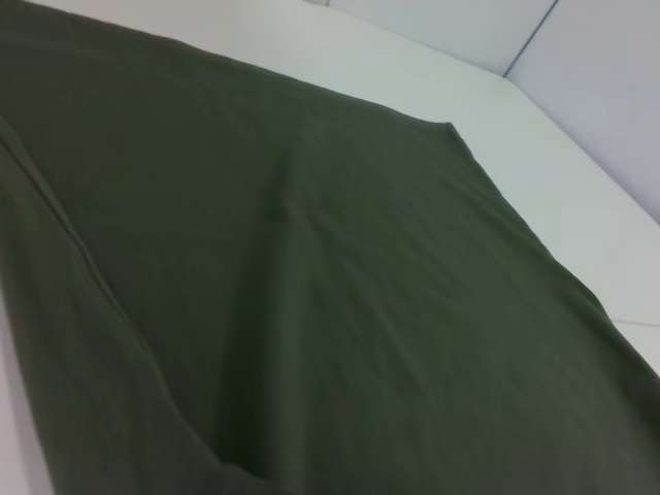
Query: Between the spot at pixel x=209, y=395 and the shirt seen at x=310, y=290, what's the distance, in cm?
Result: Close to 11.0 cm.
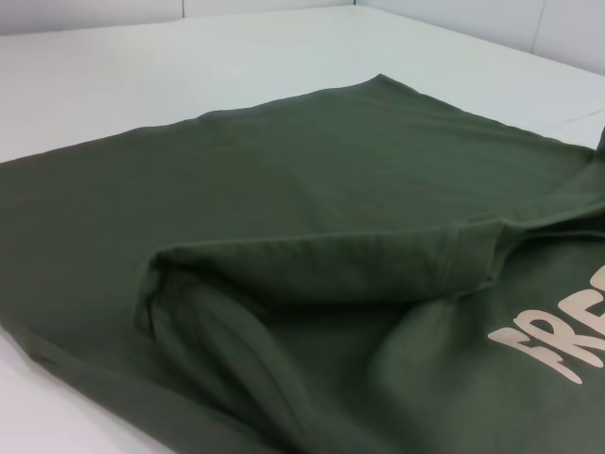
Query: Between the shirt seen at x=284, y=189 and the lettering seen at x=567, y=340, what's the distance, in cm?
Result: Close to 22.5 cm.
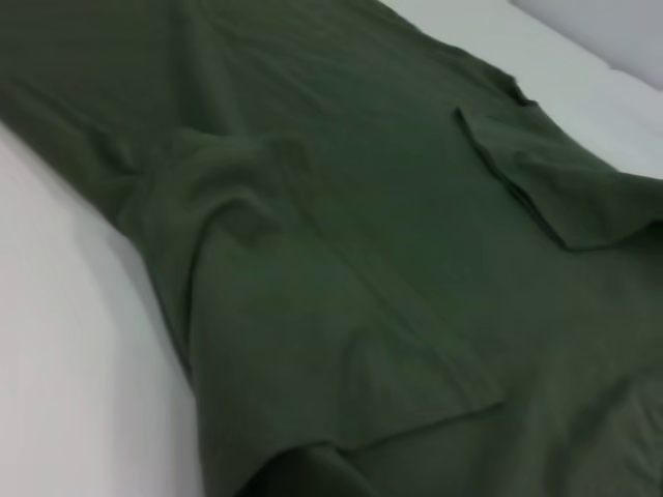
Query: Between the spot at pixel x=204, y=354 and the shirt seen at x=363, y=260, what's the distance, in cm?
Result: Close to 11.6 cm.
